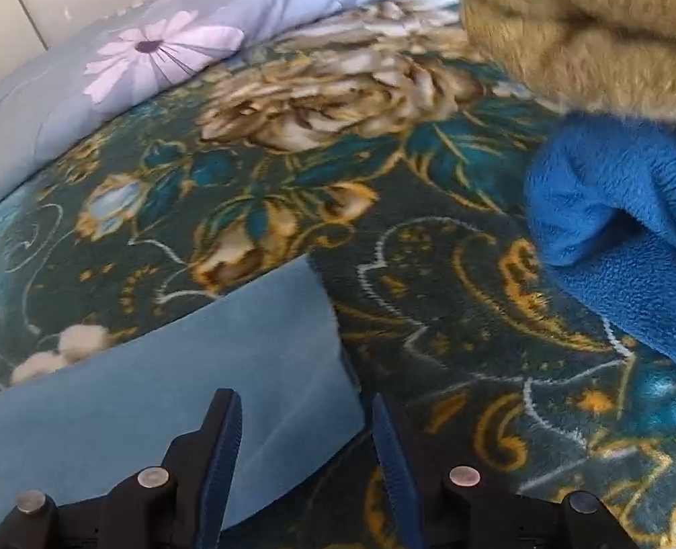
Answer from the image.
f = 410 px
What distance separates the spot at x=4, y=154 from the camera?
(1) 36.9 cm
(2) 20.5 cm
(1)

What distance separates the spot at x=440, y=546 from the camera?
(1) 6.2 cm
(2) 33.8 cm
(3) 19.2 cm
(4) 10.9 cm
(1)

What distance separates the spot at x=254, y=99 from the camera?
(1) 66.8 cm
(2) 16.7 cm
(3) 33.4 cm
(3)

